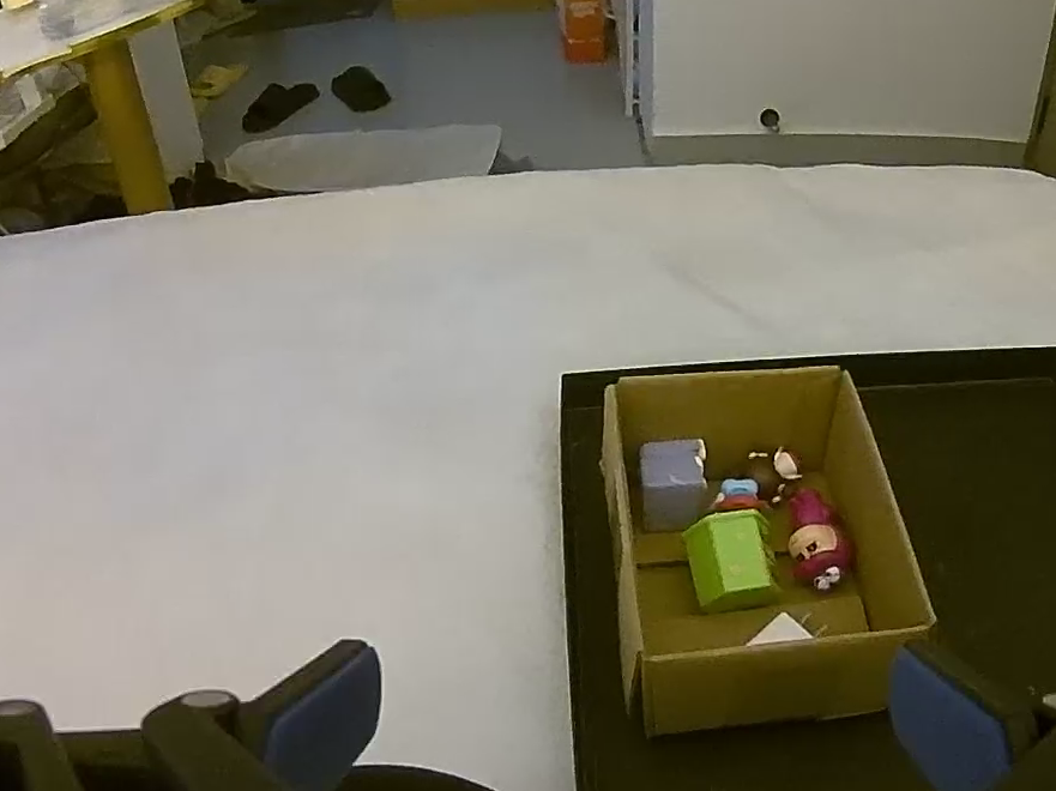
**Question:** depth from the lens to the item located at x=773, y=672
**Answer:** 435 mm

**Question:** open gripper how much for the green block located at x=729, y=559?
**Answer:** 49 mm

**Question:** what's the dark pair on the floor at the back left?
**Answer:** a pair of slippers

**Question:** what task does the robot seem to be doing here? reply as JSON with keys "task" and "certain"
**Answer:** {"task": "picking up or sorting small toys with a cardboard box", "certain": false}

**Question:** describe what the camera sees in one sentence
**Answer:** Blue-padded gripper fingers are at the bottom of the view, near an open cardboard box of small colorful toys on a black tray or mat, with a white-covered surface around it and a room floor behind.

